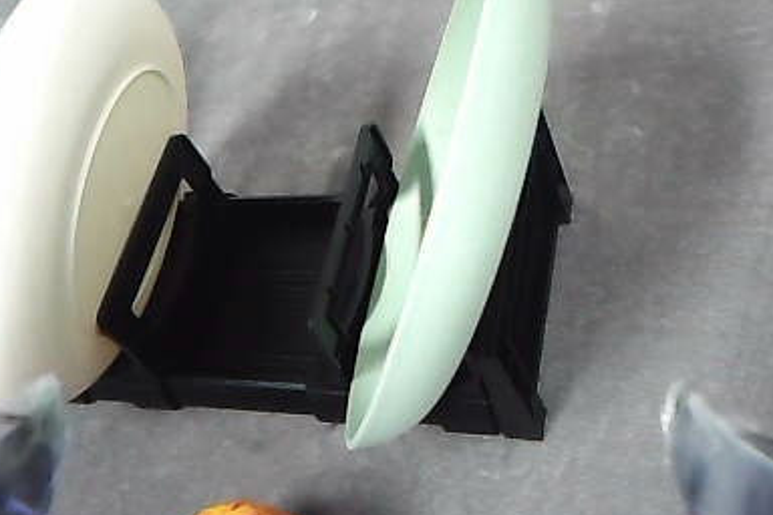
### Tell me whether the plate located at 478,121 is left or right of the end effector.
Right.

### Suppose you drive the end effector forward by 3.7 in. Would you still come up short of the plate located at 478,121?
Yes.

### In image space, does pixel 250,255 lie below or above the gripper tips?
Above.

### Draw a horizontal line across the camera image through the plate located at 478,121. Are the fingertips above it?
No.

